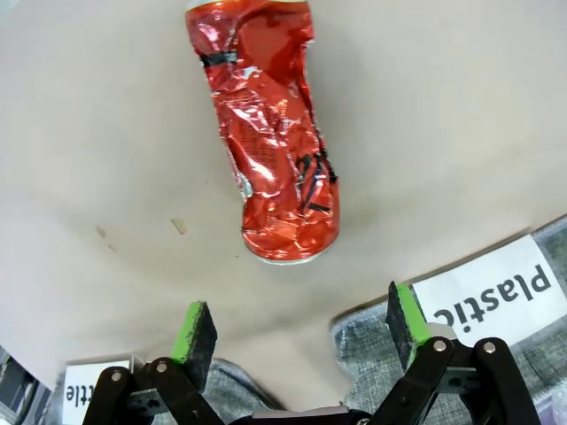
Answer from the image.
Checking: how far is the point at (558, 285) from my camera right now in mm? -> roughly 169 millimetres
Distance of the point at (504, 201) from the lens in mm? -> roughly 194 millimetres
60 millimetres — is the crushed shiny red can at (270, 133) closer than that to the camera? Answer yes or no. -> no
